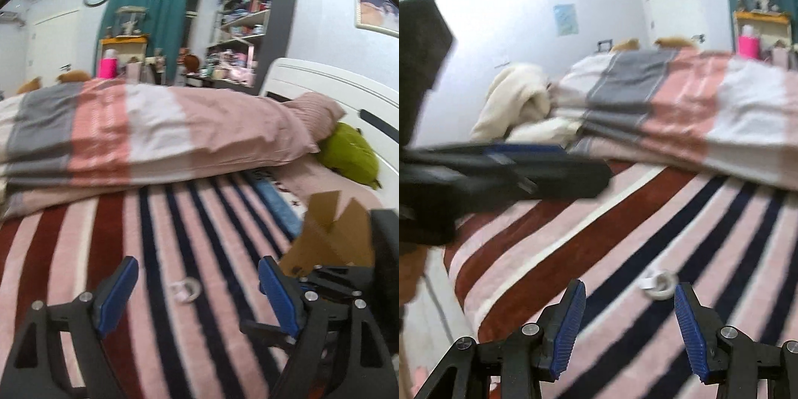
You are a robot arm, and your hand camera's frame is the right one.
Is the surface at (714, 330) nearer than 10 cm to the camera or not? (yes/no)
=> yes
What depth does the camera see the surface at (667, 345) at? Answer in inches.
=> 8.3 in
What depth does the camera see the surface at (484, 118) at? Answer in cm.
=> 66.5 cm
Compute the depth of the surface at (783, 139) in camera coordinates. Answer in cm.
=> 31.5 cm
